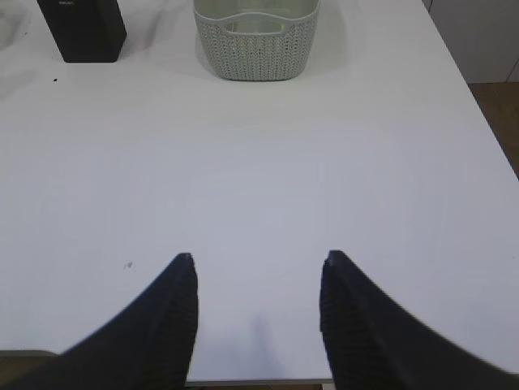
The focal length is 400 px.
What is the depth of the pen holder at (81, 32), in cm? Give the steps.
Physical size ≈ 10.0 cm
Edges: (50, 31), (126, 31)
Apparent size = 126 - 50 = 76 px
Distance from the camera = focal length * physical size / apparent size = 400 * 10.0 / 76 = 52.6 cm
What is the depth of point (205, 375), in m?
0.30
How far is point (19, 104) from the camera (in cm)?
50.4
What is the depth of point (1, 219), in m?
0.40
